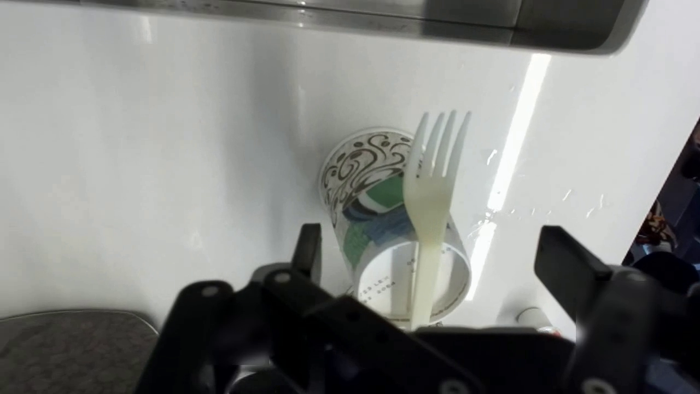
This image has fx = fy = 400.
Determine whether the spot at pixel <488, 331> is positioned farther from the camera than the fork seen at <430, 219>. nope
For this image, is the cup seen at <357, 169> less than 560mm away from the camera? yep
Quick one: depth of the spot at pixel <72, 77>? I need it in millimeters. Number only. 250
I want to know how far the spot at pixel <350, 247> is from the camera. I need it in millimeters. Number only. 241
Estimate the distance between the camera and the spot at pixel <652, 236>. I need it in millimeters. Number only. 1431
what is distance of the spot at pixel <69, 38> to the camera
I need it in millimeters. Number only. 239
